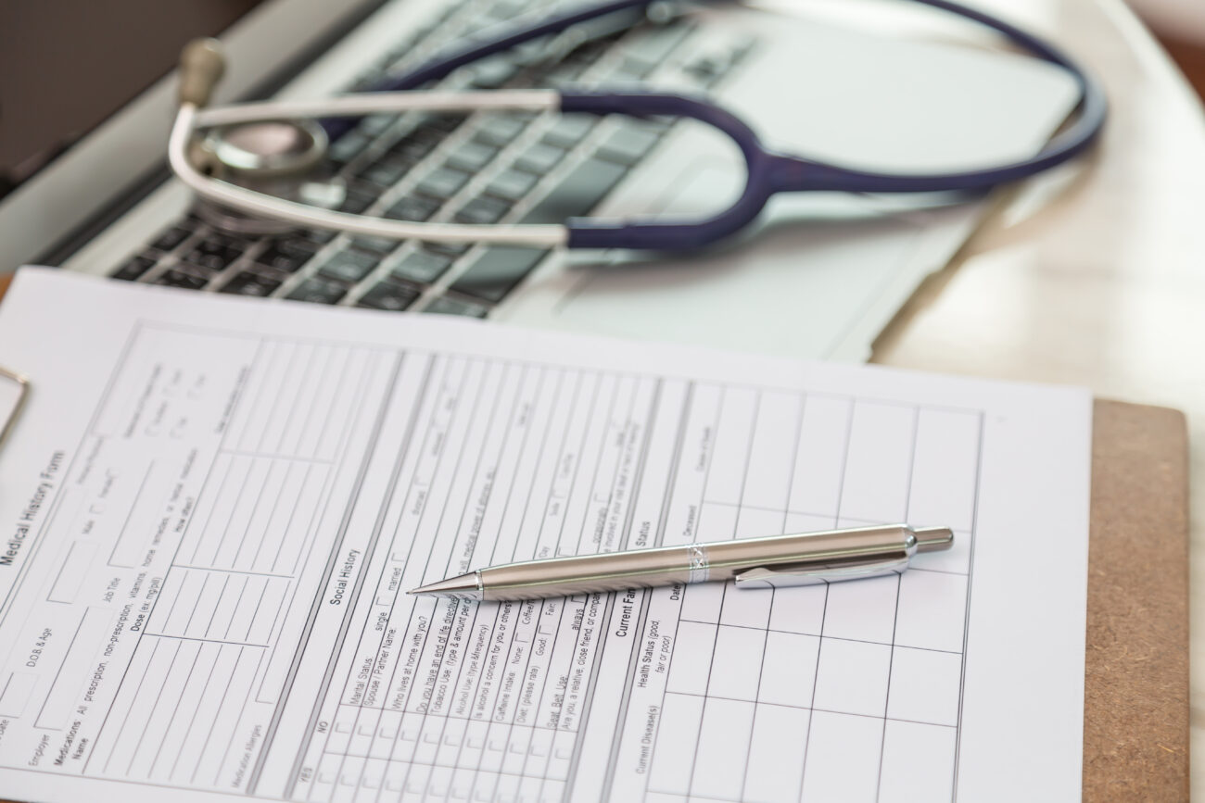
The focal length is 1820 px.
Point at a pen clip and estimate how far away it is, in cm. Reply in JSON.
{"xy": [818, 572], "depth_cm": 46.4}
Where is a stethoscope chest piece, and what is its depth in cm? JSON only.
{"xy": [266, 169], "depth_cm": 58.6}
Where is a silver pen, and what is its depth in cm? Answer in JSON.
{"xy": [707, 562], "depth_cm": 46.4}
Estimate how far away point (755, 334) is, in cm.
53.5
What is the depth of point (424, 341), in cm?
52.8
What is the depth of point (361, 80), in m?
0.645
